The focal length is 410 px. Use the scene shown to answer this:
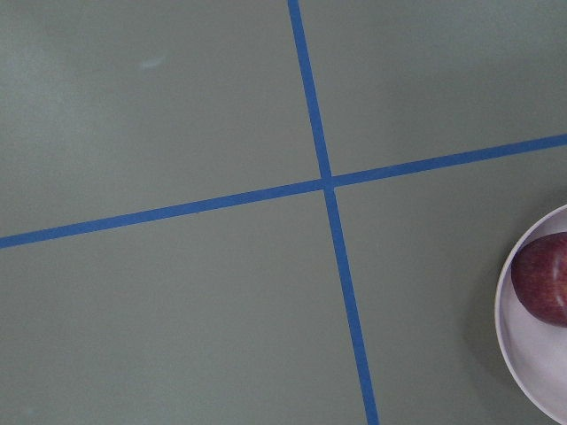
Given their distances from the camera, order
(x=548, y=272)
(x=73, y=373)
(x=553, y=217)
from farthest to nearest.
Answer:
(x=73, y=373) > (x=553, y=217) > (x=548, y=272)

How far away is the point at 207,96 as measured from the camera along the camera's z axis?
384 mm

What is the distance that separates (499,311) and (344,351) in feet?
0.444

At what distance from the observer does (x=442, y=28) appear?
0.382 meters

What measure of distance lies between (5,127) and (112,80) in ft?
0.363

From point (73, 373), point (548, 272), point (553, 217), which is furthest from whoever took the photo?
point (73, 373)

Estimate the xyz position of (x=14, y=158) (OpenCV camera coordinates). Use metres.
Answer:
(-0.253, -0.053, 0.386)

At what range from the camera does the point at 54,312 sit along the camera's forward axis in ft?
1.239

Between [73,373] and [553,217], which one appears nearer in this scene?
[553,217]

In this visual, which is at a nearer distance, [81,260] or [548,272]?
[548,272]

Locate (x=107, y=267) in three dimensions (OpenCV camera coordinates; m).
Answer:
(-0.162, 0.049, 0.379)

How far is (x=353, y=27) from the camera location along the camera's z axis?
0.384 meters

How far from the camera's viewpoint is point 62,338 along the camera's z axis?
37.6cm

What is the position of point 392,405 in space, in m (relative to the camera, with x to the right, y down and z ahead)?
(0.097, 0.170, 0.365)

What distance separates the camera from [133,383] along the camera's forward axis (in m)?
0.372

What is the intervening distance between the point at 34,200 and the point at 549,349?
48.5 cm

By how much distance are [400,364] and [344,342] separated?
5.4cm

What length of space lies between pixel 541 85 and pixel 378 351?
0.286 metres

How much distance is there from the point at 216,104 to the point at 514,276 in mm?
301

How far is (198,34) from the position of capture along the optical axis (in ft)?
1.271

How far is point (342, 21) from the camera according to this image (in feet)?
1.263

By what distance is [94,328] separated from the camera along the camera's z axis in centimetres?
37.6

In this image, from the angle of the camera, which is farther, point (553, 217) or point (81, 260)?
point (81, 260)
